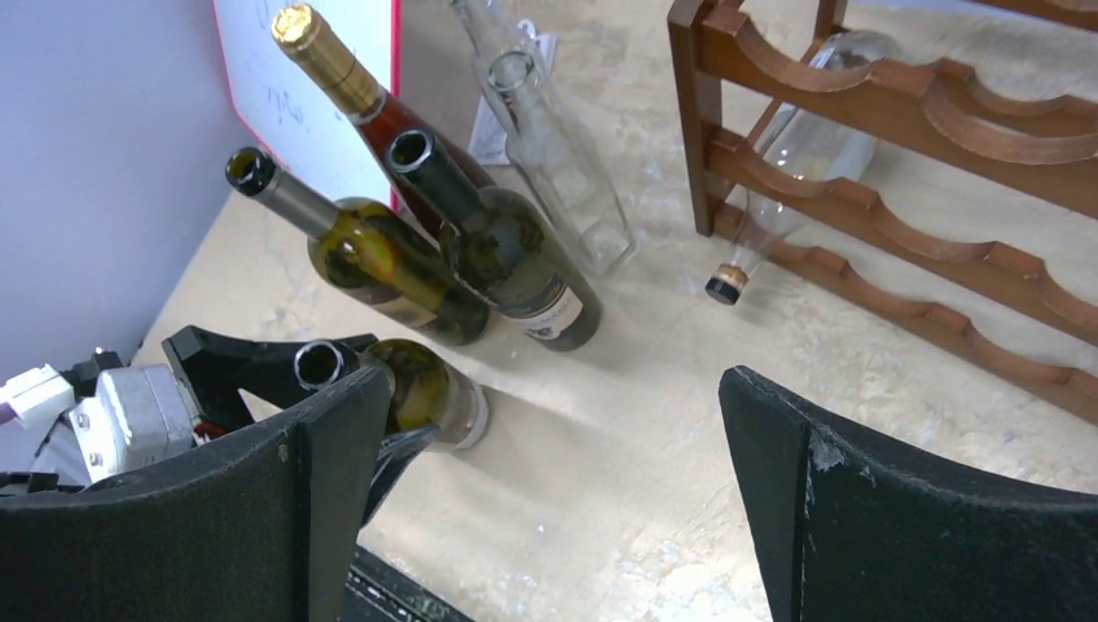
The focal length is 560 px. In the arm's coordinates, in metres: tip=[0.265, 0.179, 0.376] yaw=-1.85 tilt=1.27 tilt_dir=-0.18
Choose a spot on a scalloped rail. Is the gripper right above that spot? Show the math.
Scalloped rail: at (897, 93)
Going straight down, the gripper lands at: (682, 483)
Offset right in the picture ≈ 0.136 m
Offset up in the picture ≈ 0.154 m
Picture right, in the arm's axes = (cos(yaw), sin(yaw)) = (cos(-1.85), sin(-1.85)) = (-0.276, -0.961)
Picture up, in the arm's axes = (-sin(yaw), cos(yaw)) = (0.961, -0.276)
Move = offset right × picture right + offset up × picture up = 0.136 × (-0.276, -0.961) + 0.154 × (0.961, -0.276) = (0.110, -0.173) m
Target = tip + move = (0.265, 0.179) + (0.110, -0.173) = (0.375, 0.006) m
Distance to move = √(0.110² + (-0.173)²) = 0.205 m
Lined up (within 0.02 m)? 0.205 ≥ 0.02, so no
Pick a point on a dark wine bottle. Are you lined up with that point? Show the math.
Dark wine bottle: at (378, 115)
Going straight down, the gripper lands at: (682, 483)
Offset right in the picture ≈ -0.155 m
Offset up in the picture ≈ 0.214 m
Picture right, in the arm's axes = (cos(yaw), sin(yaw)) = (cos(-1.85), sin(-1.85)) = (-0.276, -0.961)
Picture up, in the arm's axes = (-sin(yaw), cos(yaw)) = (0.961, -0.276)
Move = offset right × picture right + offset up × picture up = -0.155 × (-0.276, -0.961) + 0.214 × (0.961, -0.276) = (0.248, 0.090) m
Target = tip + move = (0.265, 0.179) + (0.248, 0.090) = (0.513, 0.269) m
Distance to move = √(0.248² + 0.090²) = 0.264 m
Lined up (within 0.02 m)? 0.264 ≥ 0.02, so no
